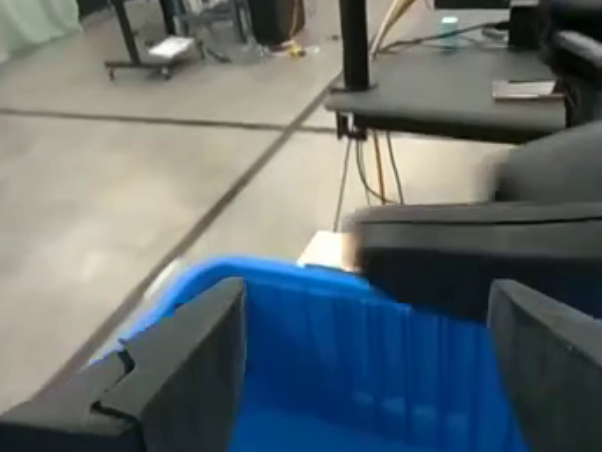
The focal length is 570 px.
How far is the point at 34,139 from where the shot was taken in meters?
3.67

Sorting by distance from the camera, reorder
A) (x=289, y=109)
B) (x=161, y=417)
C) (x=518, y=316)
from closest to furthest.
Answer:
(x=161, y=417), (x=518, y=316), (x=289, y=109)

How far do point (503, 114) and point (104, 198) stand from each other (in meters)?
2.42

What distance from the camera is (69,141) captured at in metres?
3.56

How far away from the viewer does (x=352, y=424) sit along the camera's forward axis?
0.59 m

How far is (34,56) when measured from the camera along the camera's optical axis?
5.25 metres

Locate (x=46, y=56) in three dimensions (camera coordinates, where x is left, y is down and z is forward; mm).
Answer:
(2337, -1555, 5197)

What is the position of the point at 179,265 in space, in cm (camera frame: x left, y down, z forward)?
(49.9, 16.0, 236.2)

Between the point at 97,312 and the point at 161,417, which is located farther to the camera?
the point at 97,312

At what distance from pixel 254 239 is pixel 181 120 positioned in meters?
1.47

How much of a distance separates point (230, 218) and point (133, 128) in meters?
1.36

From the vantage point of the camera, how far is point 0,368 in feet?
6.68

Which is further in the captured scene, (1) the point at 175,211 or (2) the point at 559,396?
(1) the point at 175,211

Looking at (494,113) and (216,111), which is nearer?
(494,113)

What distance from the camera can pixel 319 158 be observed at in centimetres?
291.5

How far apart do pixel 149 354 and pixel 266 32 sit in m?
4.49

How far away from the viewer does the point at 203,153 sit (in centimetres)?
316.5

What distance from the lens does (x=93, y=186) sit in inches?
119.64

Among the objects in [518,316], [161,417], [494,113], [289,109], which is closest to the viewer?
[161,417]

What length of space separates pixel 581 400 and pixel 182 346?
0.05m

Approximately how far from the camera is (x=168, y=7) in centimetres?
448.2

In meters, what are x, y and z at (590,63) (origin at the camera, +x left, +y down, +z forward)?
(-0.162, -0.090, 0.307)

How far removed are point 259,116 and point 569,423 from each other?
3470 mm
